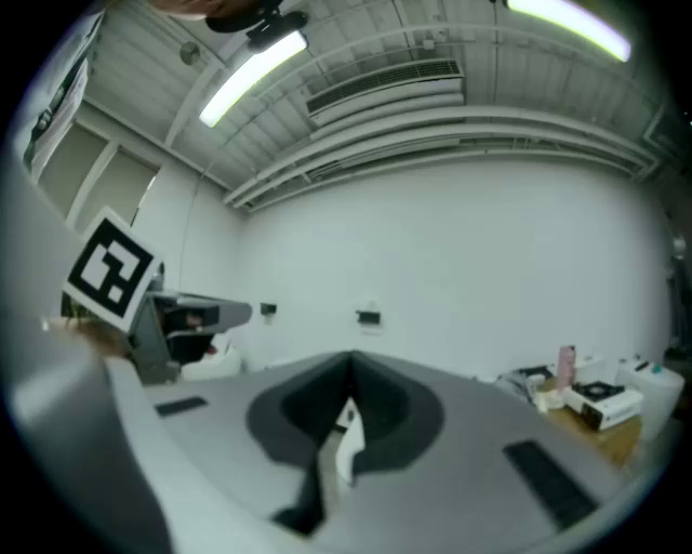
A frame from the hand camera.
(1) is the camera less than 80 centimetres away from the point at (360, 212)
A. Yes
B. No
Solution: B.
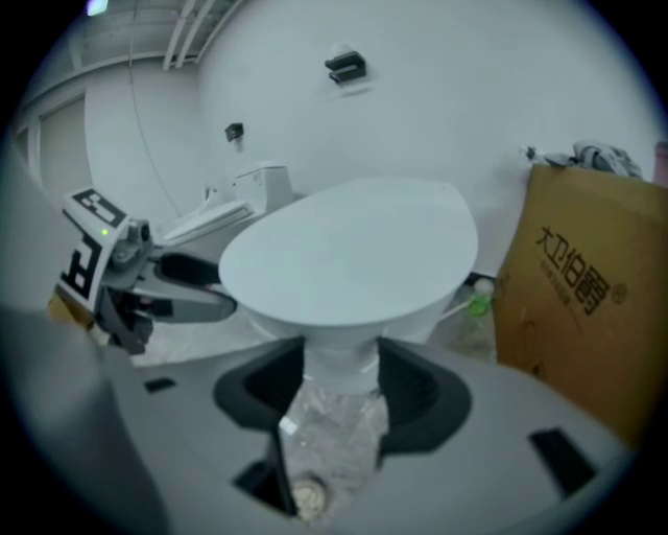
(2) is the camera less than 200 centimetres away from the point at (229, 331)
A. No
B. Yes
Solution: B.
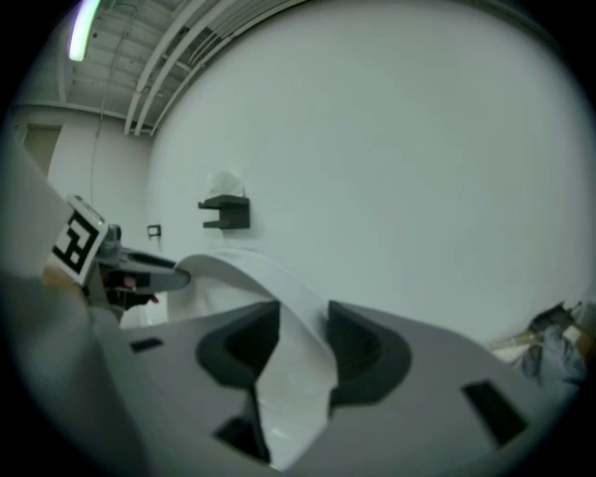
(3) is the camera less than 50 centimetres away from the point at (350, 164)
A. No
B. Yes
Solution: B.
